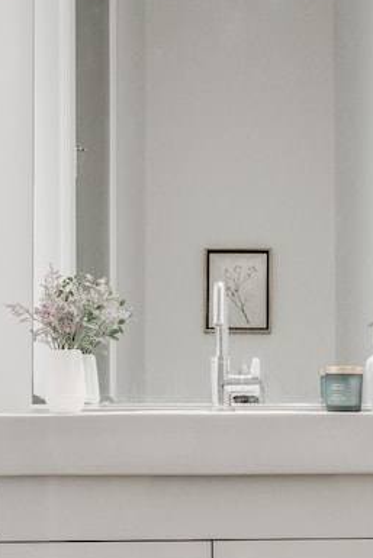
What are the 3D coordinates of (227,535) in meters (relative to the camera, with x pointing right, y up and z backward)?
(0.05, -0.34, -1.19)

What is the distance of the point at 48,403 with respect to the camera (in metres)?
1.59

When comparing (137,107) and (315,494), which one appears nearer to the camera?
(315,494)

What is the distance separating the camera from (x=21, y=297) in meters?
1.79

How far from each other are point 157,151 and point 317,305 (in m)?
0.42

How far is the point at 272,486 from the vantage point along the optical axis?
1.20 m

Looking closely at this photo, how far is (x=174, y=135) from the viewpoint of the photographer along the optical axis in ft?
5.97

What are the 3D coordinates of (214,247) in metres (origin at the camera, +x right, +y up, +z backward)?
(0.05, 0.06, -1.78)

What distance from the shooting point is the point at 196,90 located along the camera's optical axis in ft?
6.00

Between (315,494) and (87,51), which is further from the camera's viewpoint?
(87,51)

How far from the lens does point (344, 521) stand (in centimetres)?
119

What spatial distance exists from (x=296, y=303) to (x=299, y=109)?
368 mm

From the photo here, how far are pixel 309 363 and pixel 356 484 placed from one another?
56 cm

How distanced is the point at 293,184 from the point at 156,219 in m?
0.27

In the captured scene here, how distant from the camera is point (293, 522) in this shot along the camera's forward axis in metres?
1.19

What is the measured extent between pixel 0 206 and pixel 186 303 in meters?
0.40

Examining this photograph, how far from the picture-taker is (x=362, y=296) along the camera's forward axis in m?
1.75

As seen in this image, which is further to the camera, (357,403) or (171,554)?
(357,403)

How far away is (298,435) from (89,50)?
0.98 m

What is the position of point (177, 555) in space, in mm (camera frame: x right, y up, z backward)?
(-13, -366, -1185)

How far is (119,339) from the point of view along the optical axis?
1.76m
